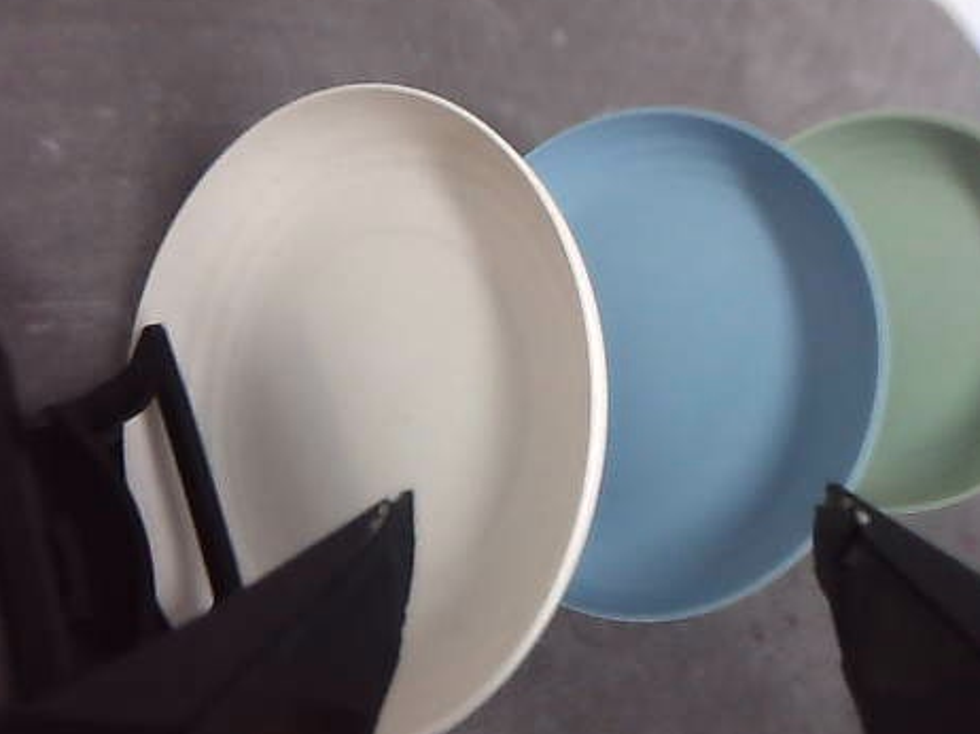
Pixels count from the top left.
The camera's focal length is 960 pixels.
> Is the claim 'the blue plate at [720, 344] is not on the left side of the photo' correct?
yes
> Should a rope on the blue plate at [720, 344] be pulled leftwards to centre it in the frame?
yes
